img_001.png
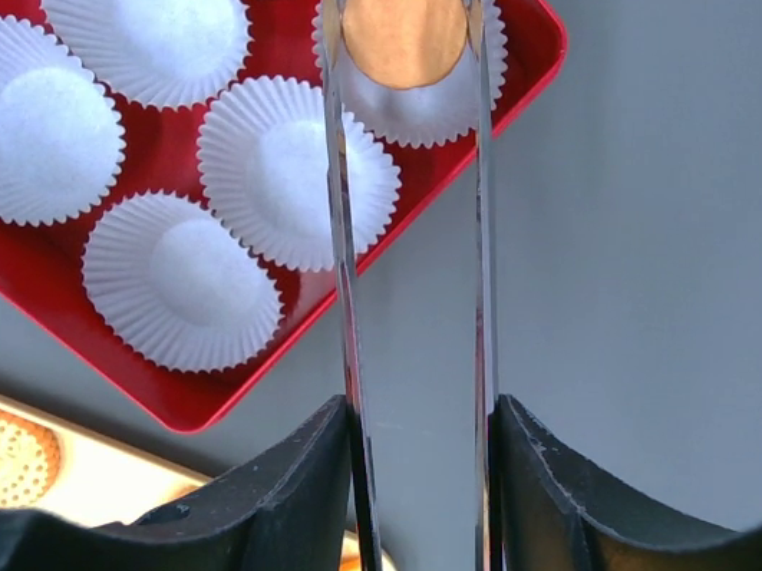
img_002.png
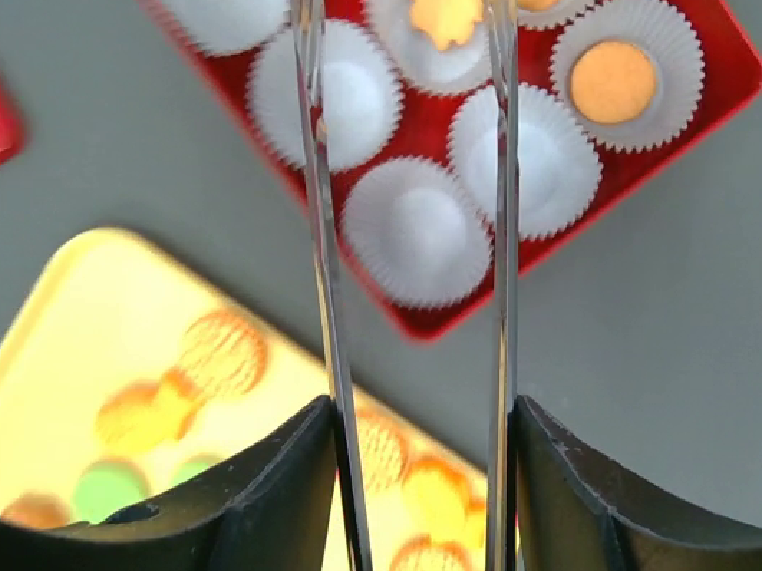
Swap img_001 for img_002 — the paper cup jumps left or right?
right
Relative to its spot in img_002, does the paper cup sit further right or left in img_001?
left
